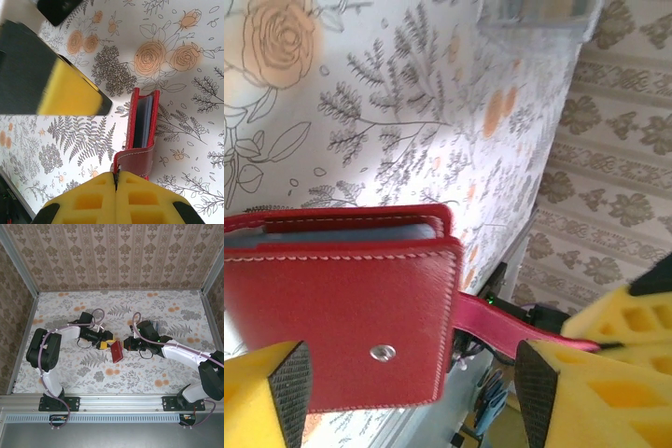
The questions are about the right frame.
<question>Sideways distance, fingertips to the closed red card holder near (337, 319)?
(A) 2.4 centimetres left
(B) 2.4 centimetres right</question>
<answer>A</answer>
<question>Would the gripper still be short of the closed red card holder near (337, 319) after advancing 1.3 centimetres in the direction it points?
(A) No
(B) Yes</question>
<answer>B</answer>
